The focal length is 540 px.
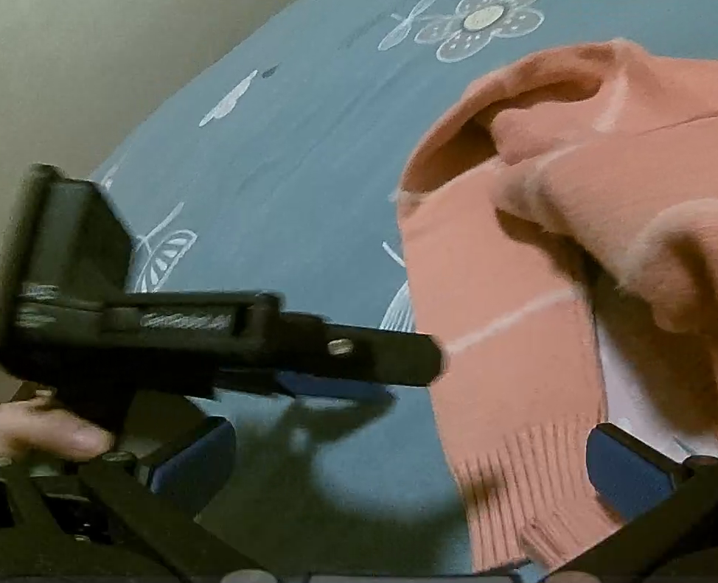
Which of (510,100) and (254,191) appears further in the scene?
(254,191)

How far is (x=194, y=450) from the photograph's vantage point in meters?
0.109

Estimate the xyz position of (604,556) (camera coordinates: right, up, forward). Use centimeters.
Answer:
(3.0, -3.3, 5.7)

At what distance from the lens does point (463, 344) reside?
0.953 ft

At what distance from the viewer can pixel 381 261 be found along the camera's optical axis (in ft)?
1.250

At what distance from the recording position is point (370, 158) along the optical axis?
47.6 cm

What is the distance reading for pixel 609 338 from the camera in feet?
0.811

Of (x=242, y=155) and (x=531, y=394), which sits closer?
(x=531, y=394)

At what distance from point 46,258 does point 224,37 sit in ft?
5.211

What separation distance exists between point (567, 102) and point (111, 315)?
0.325 meters

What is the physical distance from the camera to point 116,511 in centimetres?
7.1

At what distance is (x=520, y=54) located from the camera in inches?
18.17

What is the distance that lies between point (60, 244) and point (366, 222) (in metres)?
0.252

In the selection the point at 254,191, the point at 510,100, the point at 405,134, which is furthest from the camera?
the point at 254,191

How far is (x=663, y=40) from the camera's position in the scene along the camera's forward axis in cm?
37.0

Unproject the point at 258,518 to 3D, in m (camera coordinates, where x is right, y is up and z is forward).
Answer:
(-0.061, -0.132, 0.300)

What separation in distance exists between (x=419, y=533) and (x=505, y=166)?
0.783 feet

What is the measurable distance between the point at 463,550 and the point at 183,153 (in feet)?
2.356

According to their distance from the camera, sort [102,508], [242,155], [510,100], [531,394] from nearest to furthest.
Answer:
[102,508], [531,394], [510,100], [242,155]

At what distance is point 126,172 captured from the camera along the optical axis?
0.913m

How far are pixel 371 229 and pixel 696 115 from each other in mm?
247

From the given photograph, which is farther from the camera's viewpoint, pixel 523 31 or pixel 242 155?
pixel 242 155

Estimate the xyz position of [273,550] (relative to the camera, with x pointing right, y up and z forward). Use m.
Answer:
(-0.050, -0.143, 0.279)
